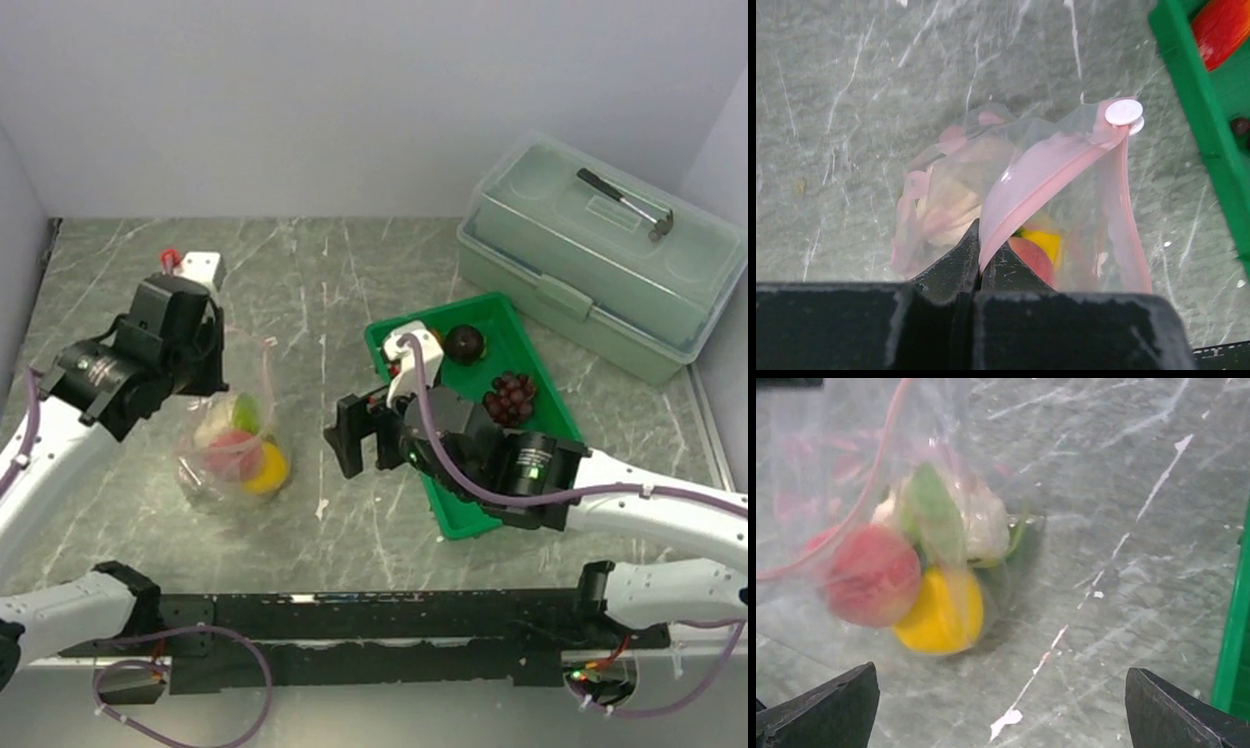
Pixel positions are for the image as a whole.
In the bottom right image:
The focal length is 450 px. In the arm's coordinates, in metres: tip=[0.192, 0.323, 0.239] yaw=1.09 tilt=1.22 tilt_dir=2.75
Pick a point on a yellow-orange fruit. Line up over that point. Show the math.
Yellow-orange fruit: pixel (942, 614)
Going straight down, the gripper lands at: (1085, 736)
Gap right in the picture ≈ -0.095 m
Gap up in the picture ≈ 0.085 m
Picture right, in the arm's axes = (cos(yaw), sin(yaw)) = (cos(1.09), sin(1.09)) = (0.462, 0.887)
Picture up, in the arm's axes = (-sin(yaw), cos(yaw)) = (-0.887, 0.462)
Move = gap right · picture right + gap up · picture up = -0.095 · (0.462, 0.887) + 0.085 · (-0.887, 0.462) = (-0.119, -0.045) m
New position = tip + move = (0.192, 0.323) + (-0.119, -0.045) = (0.073, 0.278) m
Distance to move = √((-0.119)² + (-0.045)²) = 0.127 m
Already lined up (within 0.02 m)? 0.127 ≥ 0.02, so no
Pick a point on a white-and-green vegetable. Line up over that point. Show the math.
White-and-green vegetable: pixel (970, 518)
Going straight down, the gripper lands at: (1085, 736)
Gap right in the picture ≈ -0.071 m
Gap up in the picture ≈ 0.158 m
Picture right, in the arm's axes = (cos(yaw), sin(yaw)) = (cos(1.09), sin(1.09)) = (0.462, 0.887)
Picture up, in the arm's axes = (-sin(yaw), cos(yaw)) = (-0.887, 0.462)
Move = gap right · picture right + gap up · picture up = -0.071 · (0.462, 0.887) + 0.158 · (-0.887, 0.462) = (-0.173, 0.010) m
New position = tip + move = (0.192, 0.323) + (-0.173, 0.010) = (0.019, 0.333) m
Distance to move = √((-0.173)² + 0.010²) = 0.173 m
Already lined up (within 0.02 m)? 0.173 ≥ 0.02, so no
